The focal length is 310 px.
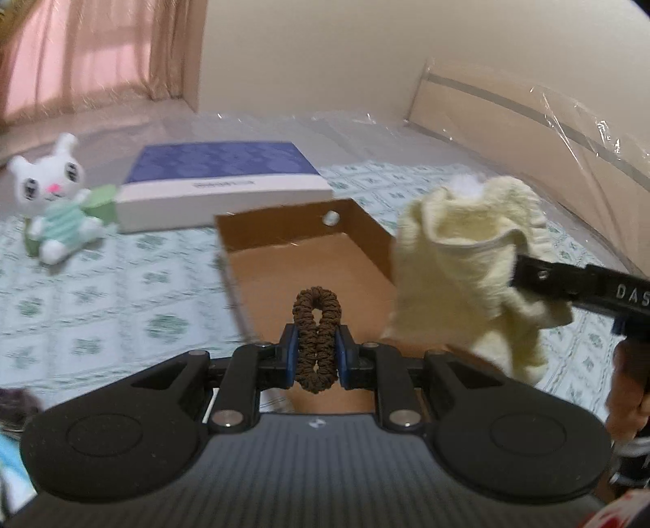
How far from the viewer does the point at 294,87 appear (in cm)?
122.8

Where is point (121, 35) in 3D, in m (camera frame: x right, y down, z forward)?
(-1.153, -1.311, 1.128)

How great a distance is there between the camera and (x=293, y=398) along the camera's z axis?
251 millimetres

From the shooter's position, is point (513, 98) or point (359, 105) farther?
point (359, 105)

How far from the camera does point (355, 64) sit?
50.63 inches

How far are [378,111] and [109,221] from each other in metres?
1.504

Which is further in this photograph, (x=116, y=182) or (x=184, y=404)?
(x=116, y=182)

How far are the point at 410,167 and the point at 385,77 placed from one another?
90.6cm

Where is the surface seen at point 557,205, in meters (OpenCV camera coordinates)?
(0.989, -0.217, 0.945)

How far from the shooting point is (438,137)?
1.398m

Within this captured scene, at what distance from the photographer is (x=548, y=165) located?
100.8 cm

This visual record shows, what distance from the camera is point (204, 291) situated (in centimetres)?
35.1

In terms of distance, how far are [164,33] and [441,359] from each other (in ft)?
6.501

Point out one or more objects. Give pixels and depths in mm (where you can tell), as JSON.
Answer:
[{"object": "green block", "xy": [104, 204], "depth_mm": 397}, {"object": "brown hair scrunchie", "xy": [316, 336]}, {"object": "white plush rabbit", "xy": [52, 198]}, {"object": "flat blue-and-white box", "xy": [219, 186], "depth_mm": 447}, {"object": "open brown cardboard box", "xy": [283, 231], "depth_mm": 437}, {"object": "bed", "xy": [122, 293], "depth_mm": 320}]

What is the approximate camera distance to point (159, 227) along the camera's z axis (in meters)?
0.426

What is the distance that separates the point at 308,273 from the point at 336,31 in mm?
1306

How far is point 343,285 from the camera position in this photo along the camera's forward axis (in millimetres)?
395

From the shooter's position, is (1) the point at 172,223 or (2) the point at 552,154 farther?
(2) the point at 552,154
